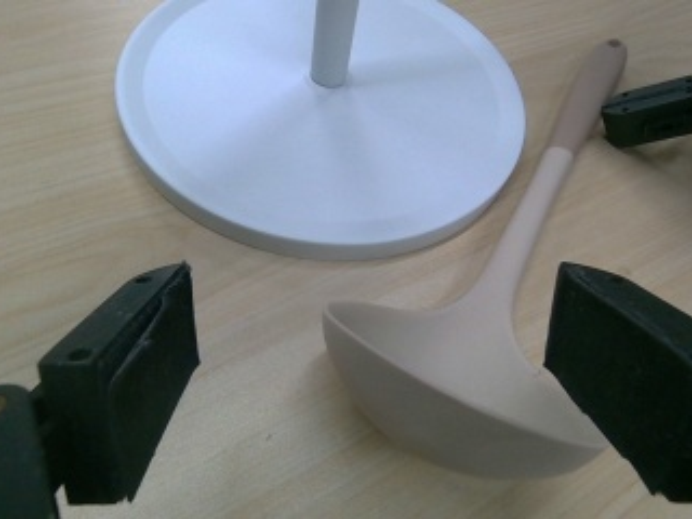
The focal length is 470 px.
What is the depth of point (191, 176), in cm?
19.9
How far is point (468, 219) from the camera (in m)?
0.21
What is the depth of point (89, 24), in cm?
25.5
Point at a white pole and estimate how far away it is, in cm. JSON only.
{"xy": [340, 35], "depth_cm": 21.7}
